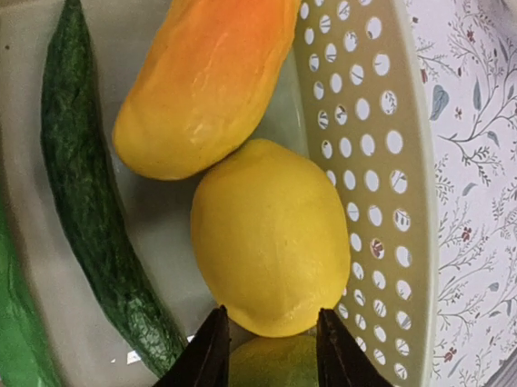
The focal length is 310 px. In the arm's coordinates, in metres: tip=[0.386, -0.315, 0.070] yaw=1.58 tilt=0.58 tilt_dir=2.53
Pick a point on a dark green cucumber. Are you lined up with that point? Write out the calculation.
Dark green cucumber: at (78, 162)
Spot straight below the gripper: (262, 308)
Gap right in the picture ~ -0.069 m
Gap up in the picture ~ 0.054 m
Picture right, in the arm's axes = (cos(yaw), sin(yaw)) = (cos(1.58), sin(1.58)) = (-0.009, 1.000)
Picture up, in the arm's axes = (-sin(yaw), cos(yaw)) = (-1.000, -0.009)
Move = gap right * picture right + gap up * picture up = -0.069 * (-0.009, 1.000) + 0.054 * (-1.000, -0.009) = (-0.053, -0.069) m
Target = tip + move = (0.386, -0.315) + (-0.053, -0.069) = (0.333, -0.384) m
Distance to move = sqrt((-0.053)**2 + (-0.069)**2) = 0.087 m
Lined up (within 0.02 m)? 0.087 >= 0.02, so no
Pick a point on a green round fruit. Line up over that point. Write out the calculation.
Green round fruit: at (263, 362)
Spot straight below the gripper: (262, 308)
Gap right in the picture ~ 0.006 m
Gap up in the picture ~ -0.038 m
Picture right, in the arm's axes = (cos(yaw), sin(yaw)) = (cos(1.58), sin(1.58)) = (-0.009, 1.000)
Picture up, in the arm's axes = (-sin(yaw), cos(yaw)) = (-1.000, -0.009)
Move = gap right * picture right + gap up * picture up = 0.006 * (-0.009, 1.000) + (-0.038) * (-1.000, -0.009) = (0.038, 0.006) m
Target = tip + move = (0.386, -0.315) + (0.038, 0.006) = (0.424, -0.309) m
Distance to move = sqrt(0.038**2 + 0.006**2) = 0.038 m
Already lined up (within 0.02 m)? 0.038 >= 0.02, so no
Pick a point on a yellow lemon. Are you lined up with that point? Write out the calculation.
Yellow lemon: at (270, 233)
Spot straight below the gripper: (262, 308)
Gap right in the picture ~ 0.002 m
Gap up in the picture ~ 0.029 m
Picture right, in the arm's axes = (cos(yaw), sin(yaw)) = (cos(1.58), sin(1.58)) = (-0.009, 1.000)
Picture up, in the arm's axes = (-sin(yaw), cos(yaw)) = (-1.000, -0.009)
Move = gap right * picture right + gap up * picture up = 0.002 * (-0.009, 1.000) + 0.029 * (-1.000, -0.009) = (-0.029, 0.002) m
Target = tip + move = (0.386, -0.315) + (-0.029, 0.002) = (0.357, -0.313) m
Distance to move = sqrt((-0.029)**2 + 0.002**2) = 0.029 m
Lined up (within 0.02 m)? 0.029 >= 0.02, so no
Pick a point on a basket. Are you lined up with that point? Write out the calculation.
Basket: at (349, 109)
Spot straight below the gripper: (262, 308)
Gap right in the picture ~ 0.043 m
Gap up in the picture ~ 0.077 m
Picture right, in the arm's axes = (cos(yaw), sin(yaw)) = (cos(1.58), sin(1.58)) = (-0.009, 1.000)
Picture up, in the arm's axes = (-sin(yaw), cos(yaw)) = (-1.000, -0.009)
Move = gap right * picture right + gap up * picture up = 0.043 * (-0.009, 1.000) + 0.077 * (-1.000, -0.009) = (-0.077, 0.042) m
Target = tip + move = (0.386, -0.315) + (-0.077, 0.042) = (0.309, -0.273) m
Distance to move = sqrt((-0.077)**2 + 0.042**2) = 0.088 m
Lined up (within 0.02 m)? 0.088 >= 0.02, so no
